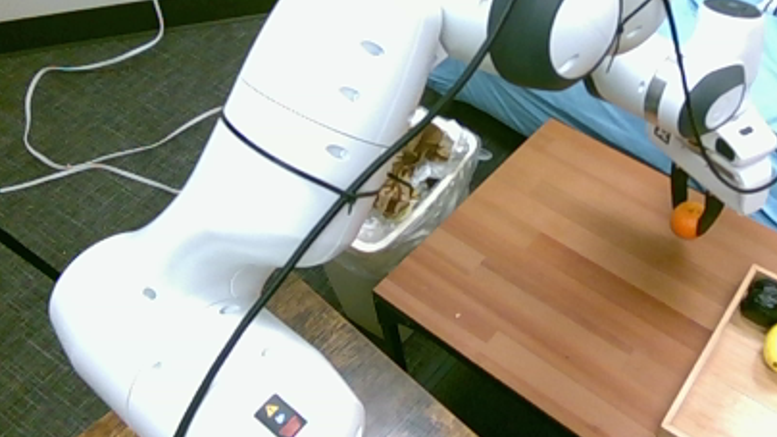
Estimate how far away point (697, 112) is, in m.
0.82
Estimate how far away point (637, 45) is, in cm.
66.5
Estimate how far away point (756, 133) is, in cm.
92.0
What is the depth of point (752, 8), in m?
0.85
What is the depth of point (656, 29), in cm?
65.9
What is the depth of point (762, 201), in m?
0.94
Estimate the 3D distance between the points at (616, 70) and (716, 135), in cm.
15.7
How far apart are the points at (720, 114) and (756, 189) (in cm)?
14.0
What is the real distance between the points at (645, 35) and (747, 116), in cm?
33.6
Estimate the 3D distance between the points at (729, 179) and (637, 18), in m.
0.40
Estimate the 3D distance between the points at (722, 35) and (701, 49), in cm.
2.9
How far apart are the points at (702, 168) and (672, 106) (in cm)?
19.5
